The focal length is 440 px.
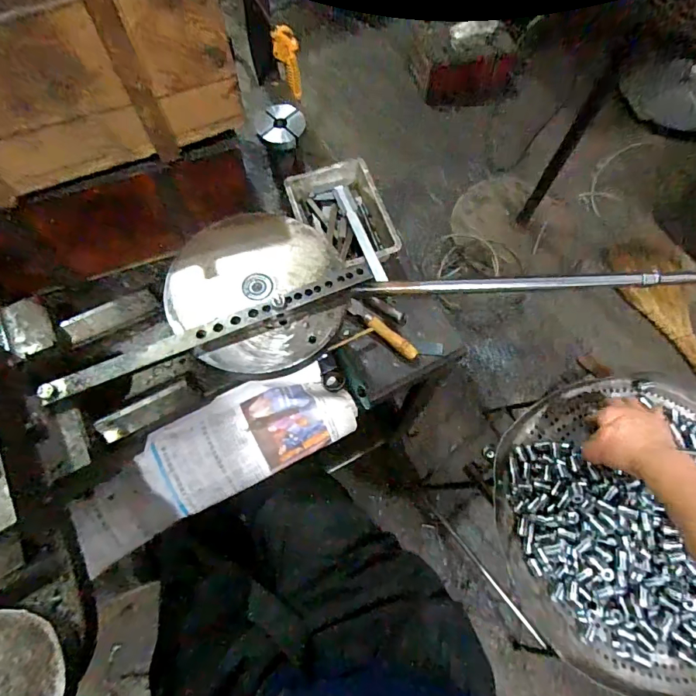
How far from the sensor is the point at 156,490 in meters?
0.50

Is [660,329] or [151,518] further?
[660,329]

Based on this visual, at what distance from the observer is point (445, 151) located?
66.64 inches

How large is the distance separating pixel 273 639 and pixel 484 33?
1.89m

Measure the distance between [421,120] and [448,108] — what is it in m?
0.11

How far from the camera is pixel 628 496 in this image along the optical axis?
0.53m

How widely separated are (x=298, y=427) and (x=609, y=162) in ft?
5.42

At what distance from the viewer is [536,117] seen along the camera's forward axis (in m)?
1.50

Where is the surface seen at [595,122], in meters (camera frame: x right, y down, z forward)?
(0.861, -0.783, 1.530)

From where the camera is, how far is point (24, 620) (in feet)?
1.05

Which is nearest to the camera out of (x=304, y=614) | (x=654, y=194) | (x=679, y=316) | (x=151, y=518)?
(x=304, y=614)

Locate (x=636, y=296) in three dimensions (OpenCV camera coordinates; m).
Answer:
(0.928, -0.166, 1.414)

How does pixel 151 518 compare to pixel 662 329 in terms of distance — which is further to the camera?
pixel 662 329

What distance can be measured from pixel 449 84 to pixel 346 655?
1.74 m

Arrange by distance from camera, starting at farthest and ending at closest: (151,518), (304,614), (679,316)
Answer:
(679,316) → (151,518) → (304,614)

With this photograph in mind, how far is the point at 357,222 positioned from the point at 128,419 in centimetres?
39.4

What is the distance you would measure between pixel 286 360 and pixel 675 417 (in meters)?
0.55

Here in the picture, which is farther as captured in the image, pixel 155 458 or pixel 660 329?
pixel 660 329

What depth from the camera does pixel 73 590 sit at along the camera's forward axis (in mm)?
352

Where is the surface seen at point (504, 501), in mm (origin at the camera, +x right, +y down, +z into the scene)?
(204, 200, 572)

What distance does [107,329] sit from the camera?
0.47 metres

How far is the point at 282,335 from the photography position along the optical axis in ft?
1.47

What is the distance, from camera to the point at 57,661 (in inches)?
12.28
